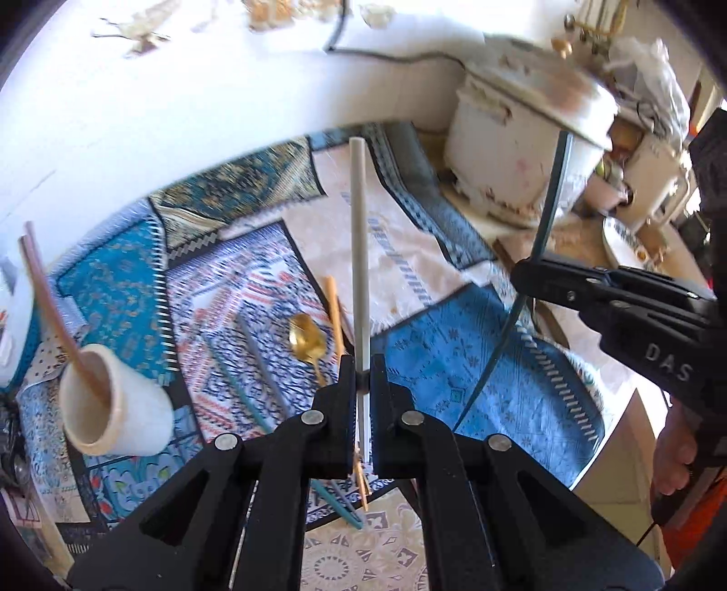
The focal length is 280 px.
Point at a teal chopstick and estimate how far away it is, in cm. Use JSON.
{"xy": [231, 378], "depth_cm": 24.0}
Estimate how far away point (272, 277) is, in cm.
30.5
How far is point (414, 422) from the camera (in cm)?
7.6
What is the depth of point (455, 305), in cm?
31.1
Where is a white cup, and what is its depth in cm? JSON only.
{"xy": [142, 429], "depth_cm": 15.4}
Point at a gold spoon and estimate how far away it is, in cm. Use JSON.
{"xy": [306, 337], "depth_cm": 25.7}
